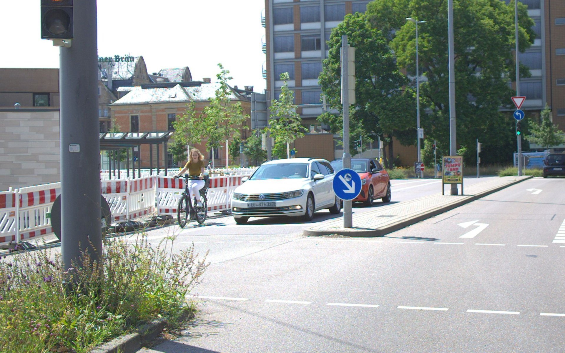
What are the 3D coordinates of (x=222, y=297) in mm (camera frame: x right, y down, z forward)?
(-626, 1339, 10866)

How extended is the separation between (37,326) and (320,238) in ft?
39.2

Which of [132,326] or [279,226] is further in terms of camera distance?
[279,226]

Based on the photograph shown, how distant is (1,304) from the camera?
24.1 feet

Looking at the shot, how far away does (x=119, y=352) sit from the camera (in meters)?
7.32

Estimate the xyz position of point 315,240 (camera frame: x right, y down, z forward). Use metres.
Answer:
(0.62, 1.20, 18.09)

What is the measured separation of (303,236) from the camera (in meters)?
19.0

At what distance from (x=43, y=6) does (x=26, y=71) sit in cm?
5682

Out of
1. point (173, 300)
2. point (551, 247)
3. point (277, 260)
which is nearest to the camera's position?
point (173, 300)

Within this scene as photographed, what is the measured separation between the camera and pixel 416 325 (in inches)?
362

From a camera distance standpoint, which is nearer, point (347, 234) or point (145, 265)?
point (145, 265)

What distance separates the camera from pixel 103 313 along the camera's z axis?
8.04 metres

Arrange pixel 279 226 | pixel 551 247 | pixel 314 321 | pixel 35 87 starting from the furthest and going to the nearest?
1. pixel 35 87
2. pixel 279 226
3. pixel 551 247
4. pixel 314 321

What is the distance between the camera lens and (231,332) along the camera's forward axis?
8.80 meters

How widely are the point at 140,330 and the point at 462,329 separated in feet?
9.43

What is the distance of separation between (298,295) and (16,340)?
4674 millimetres

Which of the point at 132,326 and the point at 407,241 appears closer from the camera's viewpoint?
the point at 132,326

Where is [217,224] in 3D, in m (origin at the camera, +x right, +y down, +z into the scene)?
(-1.49, 1.21, 24.02)

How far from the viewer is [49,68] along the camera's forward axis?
63508mm

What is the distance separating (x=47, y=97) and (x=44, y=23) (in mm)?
57058

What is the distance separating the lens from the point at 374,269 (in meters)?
13.6

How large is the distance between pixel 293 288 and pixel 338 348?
141 inches

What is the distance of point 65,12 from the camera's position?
8.30 metres
